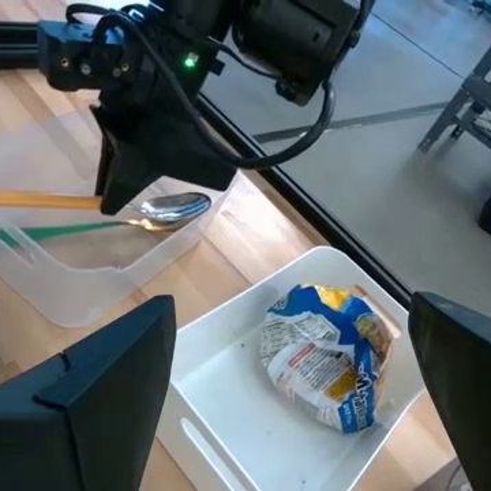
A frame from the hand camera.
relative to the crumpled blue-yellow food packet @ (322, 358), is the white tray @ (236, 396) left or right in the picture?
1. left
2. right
1. left
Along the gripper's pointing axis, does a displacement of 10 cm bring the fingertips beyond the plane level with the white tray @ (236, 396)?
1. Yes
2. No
2. No
